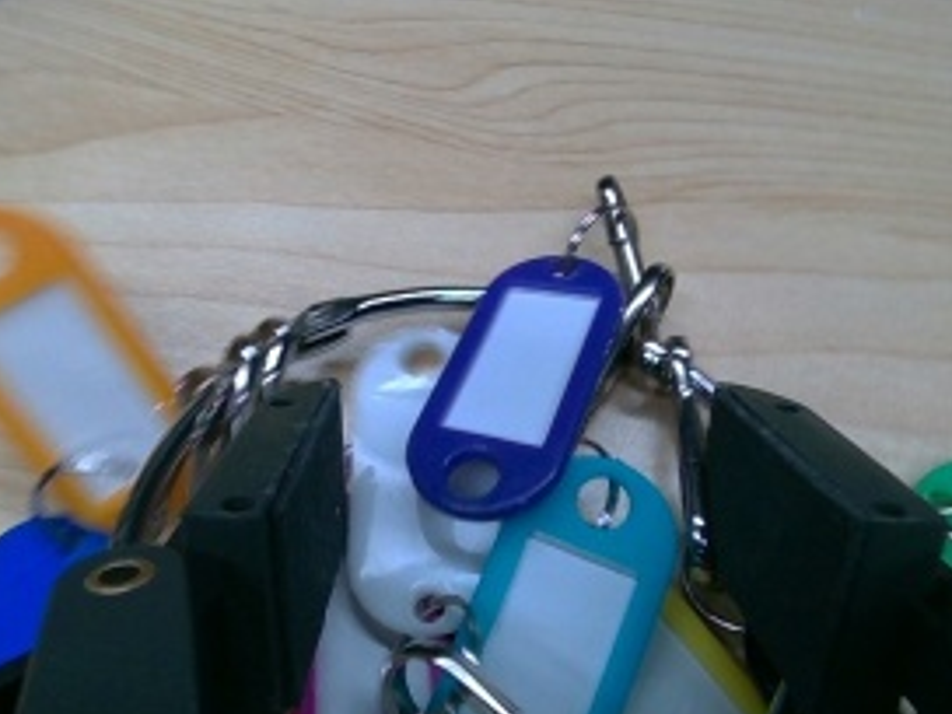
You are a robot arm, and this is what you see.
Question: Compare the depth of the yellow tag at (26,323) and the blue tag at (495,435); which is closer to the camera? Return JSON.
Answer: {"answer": "blue tag"}

